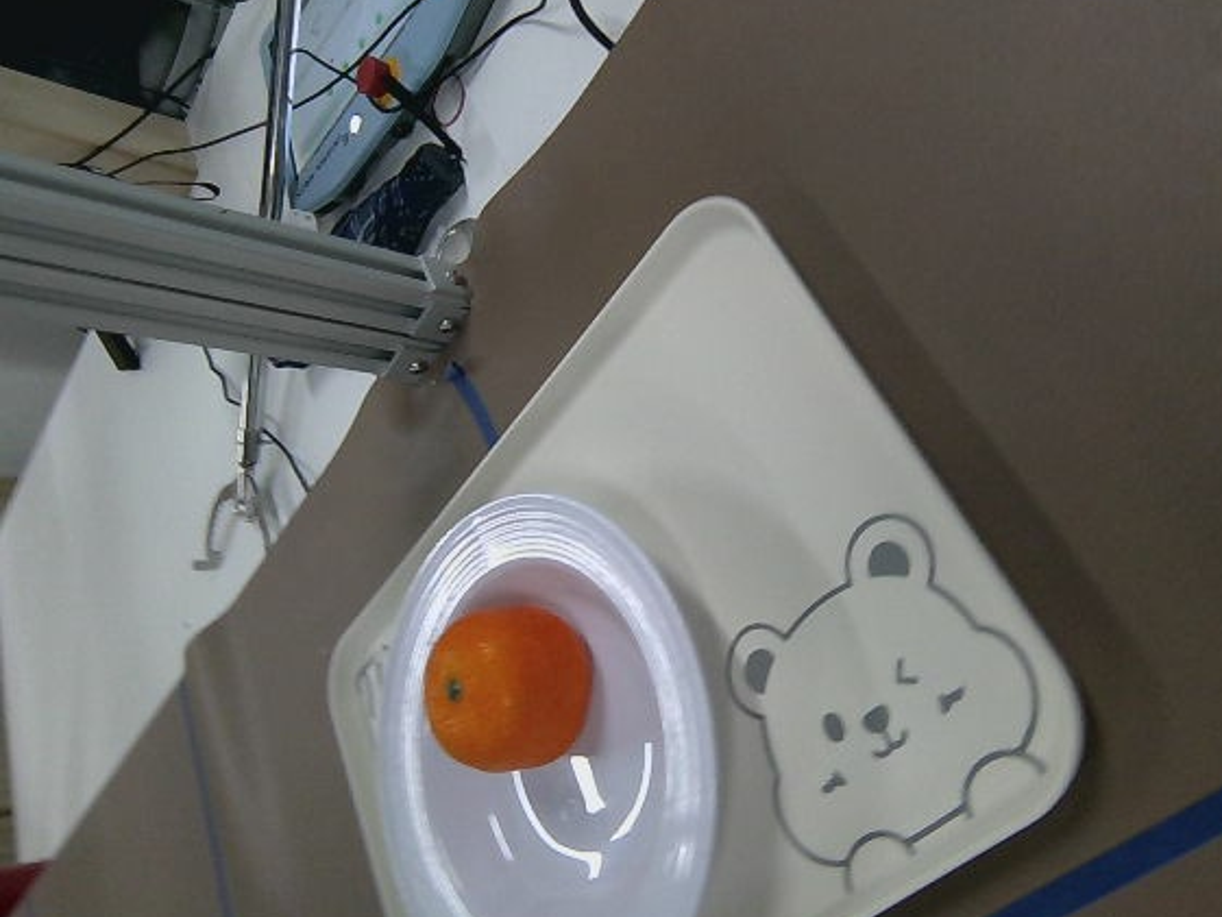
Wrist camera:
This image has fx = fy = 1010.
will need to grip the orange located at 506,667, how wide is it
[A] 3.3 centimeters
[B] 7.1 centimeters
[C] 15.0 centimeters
B
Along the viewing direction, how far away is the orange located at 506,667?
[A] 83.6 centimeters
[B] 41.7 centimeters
B
